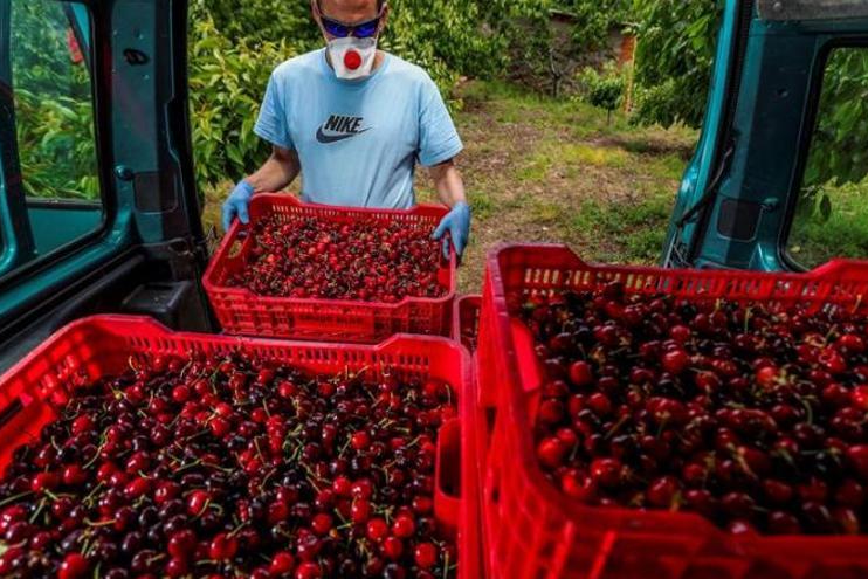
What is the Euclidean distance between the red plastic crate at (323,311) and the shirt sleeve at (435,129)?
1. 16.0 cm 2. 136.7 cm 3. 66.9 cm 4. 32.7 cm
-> 3. 66.9 cm
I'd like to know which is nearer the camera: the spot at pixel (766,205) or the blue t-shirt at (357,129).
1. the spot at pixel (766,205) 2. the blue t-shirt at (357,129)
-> 1. the spot at pixel (766,205)
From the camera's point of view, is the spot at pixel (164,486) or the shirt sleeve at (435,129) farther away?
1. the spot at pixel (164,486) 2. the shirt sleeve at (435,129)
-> 2. the shirt sleeve at (435,129)
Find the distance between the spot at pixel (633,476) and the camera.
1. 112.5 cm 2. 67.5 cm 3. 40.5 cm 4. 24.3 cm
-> 2. 67.5 cm
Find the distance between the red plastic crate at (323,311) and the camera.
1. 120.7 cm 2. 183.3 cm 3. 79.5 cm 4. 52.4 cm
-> 1. 120.7 cm
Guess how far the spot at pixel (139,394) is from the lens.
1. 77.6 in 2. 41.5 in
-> 2. 41.5 in
